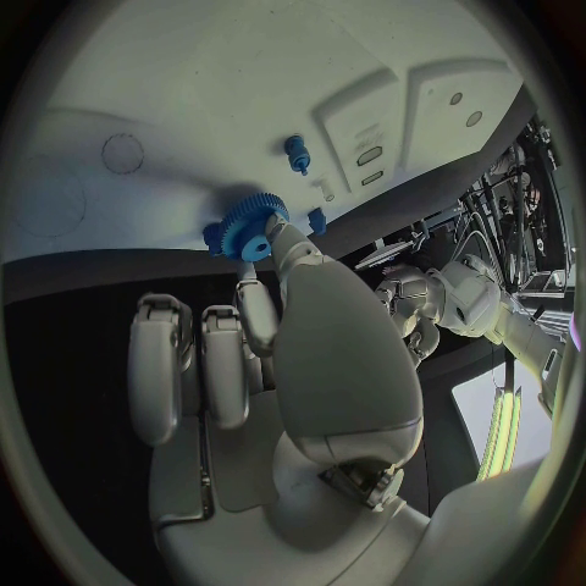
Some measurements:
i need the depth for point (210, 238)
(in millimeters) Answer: 137
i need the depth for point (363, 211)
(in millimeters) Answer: 249
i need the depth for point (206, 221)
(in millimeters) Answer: 130
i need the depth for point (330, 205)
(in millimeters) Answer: 193
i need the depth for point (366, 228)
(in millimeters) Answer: 357
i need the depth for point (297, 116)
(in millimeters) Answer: 73
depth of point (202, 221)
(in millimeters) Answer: 127
